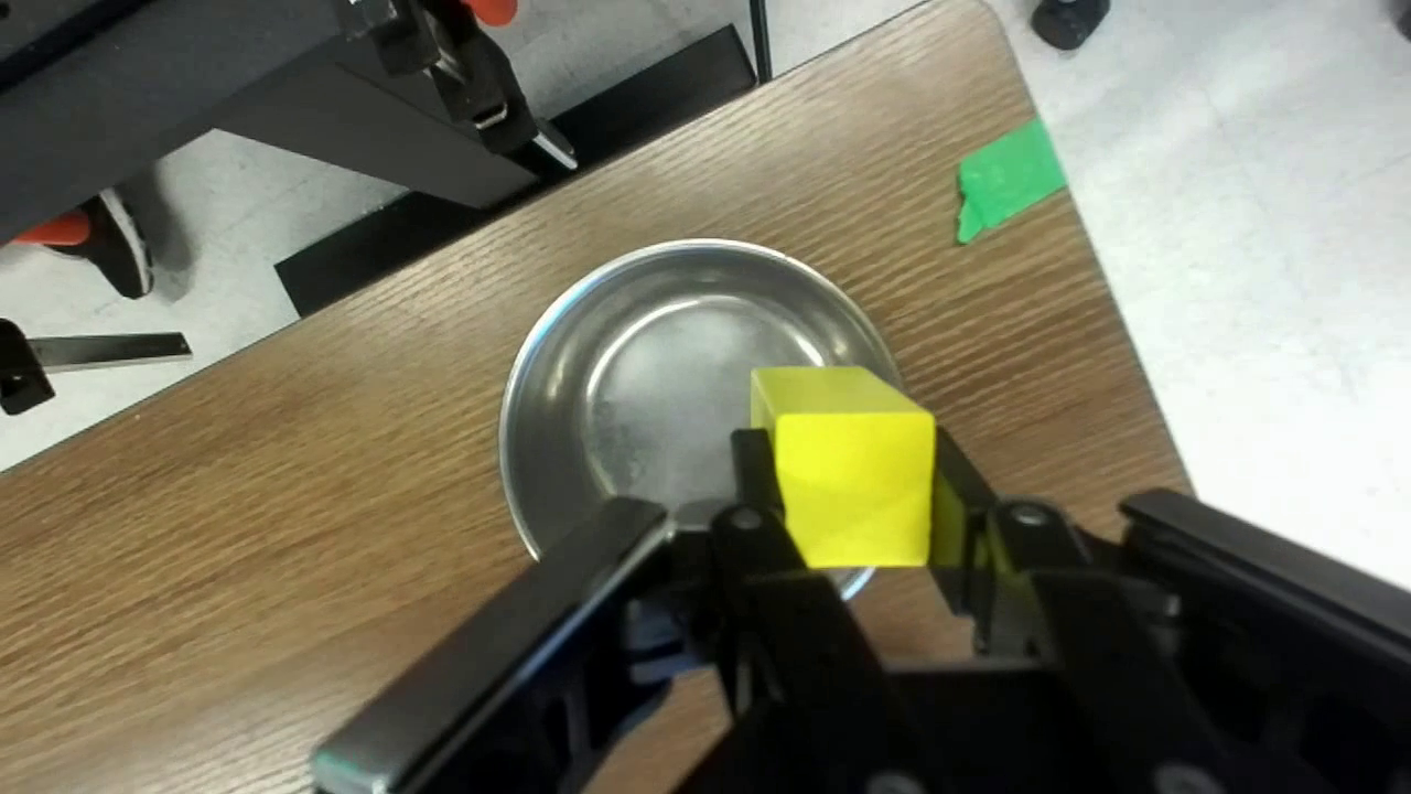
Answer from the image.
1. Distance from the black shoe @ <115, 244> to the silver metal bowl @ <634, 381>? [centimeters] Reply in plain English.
The vector from the silver metal bowl @ <634, 381> to the black shoe @ <115, 244> has a length of 90.7 cm.
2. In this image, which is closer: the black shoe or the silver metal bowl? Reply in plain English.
The nearer to the camera, of the black shoe and the silver metal bowl, is the silver metal bowl.
